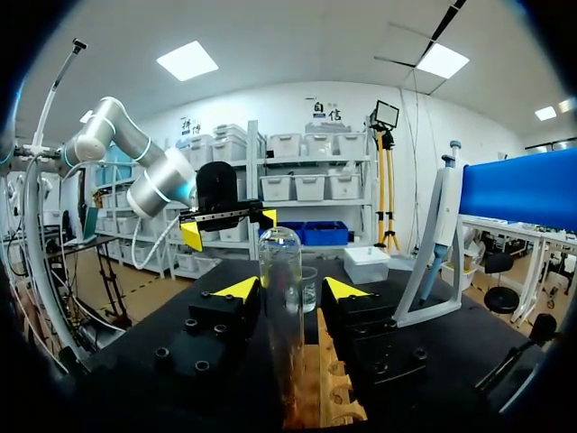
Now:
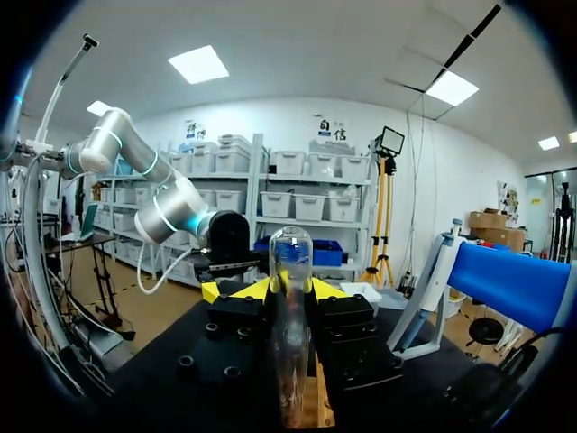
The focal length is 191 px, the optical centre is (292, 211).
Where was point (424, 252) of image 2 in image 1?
hidden
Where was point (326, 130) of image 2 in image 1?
[321, 112]
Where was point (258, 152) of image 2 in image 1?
[254, 139]
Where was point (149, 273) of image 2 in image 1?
[156, 273]
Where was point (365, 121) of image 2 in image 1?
[359, 99]
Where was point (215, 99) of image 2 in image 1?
[206, 94]
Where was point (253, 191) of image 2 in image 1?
[253, 177]
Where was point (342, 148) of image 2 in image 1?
[338, 128]
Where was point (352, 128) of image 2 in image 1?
[346, 108]
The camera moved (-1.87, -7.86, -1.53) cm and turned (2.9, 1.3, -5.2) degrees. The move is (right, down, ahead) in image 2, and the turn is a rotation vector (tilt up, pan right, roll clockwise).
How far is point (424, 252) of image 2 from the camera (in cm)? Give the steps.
Match in image 1: hidden, so can't triangulate
Estimated depth: about 220.4 cm
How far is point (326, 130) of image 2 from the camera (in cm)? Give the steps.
Match in image 1: (321, 112)
Lens distortion: too large to triangulate
Estimated depth: about 231.6 cm
